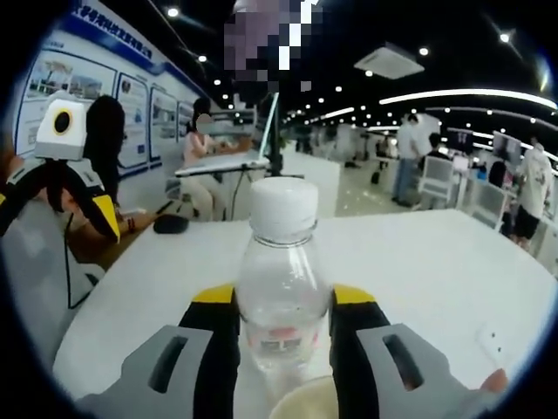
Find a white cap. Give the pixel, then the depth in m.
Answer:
(283, 209), 0.072 m

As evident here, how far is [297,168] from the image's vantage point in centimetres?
185.3

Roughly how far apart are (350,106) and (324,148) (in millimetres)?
1447

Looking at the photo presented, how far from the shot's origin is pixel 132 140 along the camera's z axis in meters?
1.58

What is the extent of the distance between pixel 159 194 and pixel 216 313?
2.95 m

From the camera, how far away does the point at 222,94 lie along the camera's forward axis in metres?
4.21

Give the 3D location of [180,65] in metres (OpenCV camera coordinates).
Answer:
(-1.905, -2.608, 2.278)

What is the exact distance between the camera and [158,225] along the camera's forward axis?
37.9 cm

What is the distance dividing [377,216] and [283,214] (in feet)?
1.73

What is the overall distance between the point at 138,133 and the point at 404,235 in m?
2.67

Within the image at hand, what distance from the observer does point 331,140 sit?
4668 mm

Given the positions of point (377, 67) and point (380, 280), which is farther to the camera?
point (377, 67)

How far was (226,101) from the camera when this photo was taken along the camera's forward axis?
4313 millimetres

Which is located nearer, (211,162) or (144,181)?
(211,162)

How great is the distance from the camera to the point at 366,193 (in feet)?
11.94

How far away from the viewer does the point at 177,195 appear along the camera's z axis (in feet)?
5.47

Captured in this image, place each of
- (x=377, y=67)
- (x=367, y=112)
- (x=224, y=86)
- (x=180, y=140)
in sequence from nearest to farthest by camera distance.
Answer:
(x=377, y=67) → (x=180, y=140) → (x=224, y=86) → (x=367, y=112)

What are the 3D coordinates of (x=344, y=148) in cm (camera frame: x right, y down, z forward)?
(170.7, -157.2, 474.7)

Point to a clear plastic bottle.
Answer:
[281,288]
